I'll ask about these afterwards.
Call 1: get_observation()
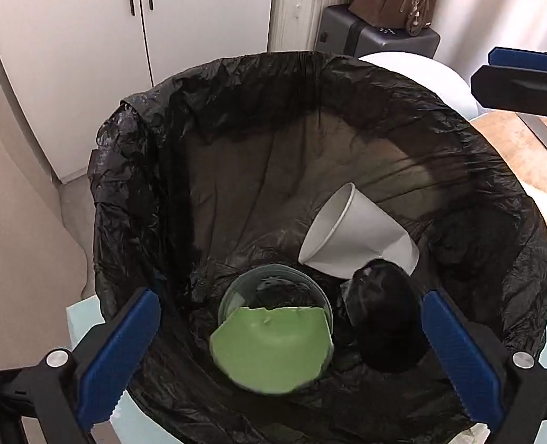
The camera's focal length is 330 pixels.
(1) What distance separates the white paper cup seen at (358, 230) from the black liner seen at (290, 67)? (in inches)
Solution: 5.5 in
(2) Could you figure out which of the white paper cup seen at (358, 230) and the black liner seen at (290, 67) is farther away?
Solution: the white paper cup
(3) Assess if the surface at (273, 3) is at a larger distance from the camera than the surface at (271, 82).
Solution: yes
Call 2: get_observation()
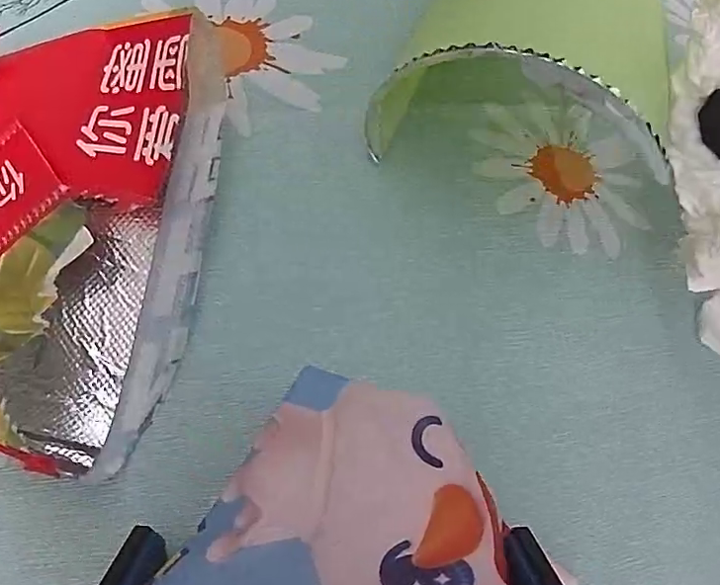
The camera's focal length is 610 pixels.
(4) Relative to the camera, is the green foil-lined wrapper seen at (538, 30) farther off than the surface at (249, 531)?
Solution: yes
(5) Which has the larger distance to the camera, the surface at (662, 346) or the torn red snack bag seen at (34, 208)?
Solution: the surface at (662, 346)
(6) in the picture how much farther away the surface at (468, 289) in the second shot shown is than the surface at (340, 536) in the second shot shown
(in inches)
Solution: 2.1 in
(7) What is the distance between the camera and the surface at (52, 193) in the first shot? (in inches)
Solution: 41.6 in
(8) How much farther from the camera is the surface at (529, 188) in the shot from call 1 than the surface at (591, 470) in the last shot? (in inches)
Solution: 10.3 in
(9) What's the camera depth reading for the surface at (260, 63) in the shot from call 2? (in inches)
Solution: 6.5 in
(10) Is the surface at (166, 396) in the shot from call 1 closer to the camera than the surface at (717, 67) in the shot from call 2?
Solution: yes
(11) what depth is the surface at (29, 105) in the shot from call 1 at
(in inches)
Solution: 32.7 in
